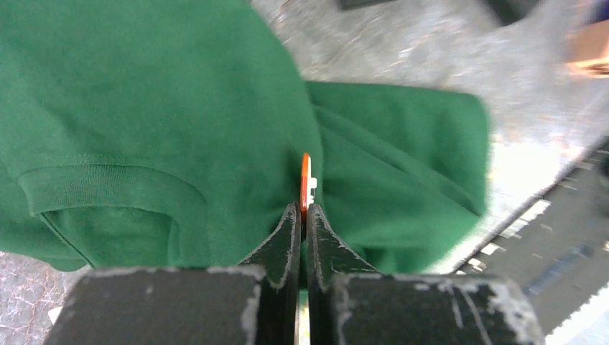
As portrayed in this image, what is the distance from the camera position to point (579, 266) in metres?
0.271

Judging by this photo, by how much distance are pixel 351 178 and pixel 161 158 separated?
10.9 cm

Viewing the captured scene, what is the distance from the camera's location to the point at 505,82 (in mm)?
232

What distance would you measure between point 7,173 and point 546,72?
1.221ft

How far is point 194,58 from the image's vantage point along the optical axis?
171 millimetres

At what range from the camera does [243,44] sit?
16.3cm

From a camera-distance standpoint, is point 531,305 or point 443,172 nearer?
point 443,172

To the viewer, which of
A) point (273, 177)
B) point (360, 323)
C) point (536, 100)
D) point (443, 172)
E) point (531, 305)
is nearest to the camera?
point (360, 323)

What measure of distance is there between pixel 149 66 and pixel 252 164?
0.273 feet

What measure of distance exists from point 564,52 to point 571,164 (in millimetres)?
90

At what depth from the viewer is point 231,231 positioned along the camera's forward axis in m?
0.162

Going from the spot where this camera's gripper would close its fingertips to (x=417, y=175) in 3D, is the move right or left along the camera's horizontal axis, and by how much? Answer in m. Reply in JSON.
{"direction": "right", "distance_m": 0.064}

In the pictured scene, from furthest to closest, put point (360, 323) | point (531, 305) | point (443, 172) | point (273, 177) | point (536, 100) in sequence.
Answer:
point (531, 305)
point (536, 100)
point (443, 172)
point (273, 177)
point (360, 323)

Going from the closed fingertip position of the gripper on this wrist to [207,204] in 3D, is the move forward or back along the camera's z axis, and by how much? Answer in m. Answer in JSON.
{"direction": "forward", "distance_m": 0.022}

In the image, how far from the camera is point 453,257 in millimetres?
255

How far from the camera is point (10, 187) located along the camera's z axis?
0.184 metres

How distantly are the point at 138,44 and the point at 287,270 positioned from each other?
0.167 metres

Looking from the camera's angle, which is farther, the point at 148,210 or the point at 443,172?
the point at 443,172

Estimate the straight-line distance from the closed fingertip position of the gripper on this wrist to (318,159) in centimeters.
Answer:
3.0

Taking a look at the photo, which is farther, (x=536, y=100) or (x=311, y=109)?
(x=536, y=100)

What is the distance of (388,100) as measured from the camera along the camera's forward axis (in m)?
0.212

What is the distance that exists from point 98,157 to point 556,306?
377 millimetres

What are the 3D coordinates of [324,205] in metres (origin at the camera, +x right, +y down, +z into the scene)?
(0.008, 0.017, 0.171)

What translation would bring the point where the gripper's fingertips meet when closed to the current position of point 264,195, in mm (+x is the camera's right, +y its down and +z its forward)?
(-22, -7, 13)

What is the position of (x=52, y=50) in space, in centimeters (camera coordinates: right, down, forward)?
(-13.8, -6.6, 16.5)

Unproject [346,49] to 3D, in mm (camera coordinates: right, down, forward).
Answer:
(25, -85, 213)

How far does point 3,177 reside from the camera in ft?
0.600
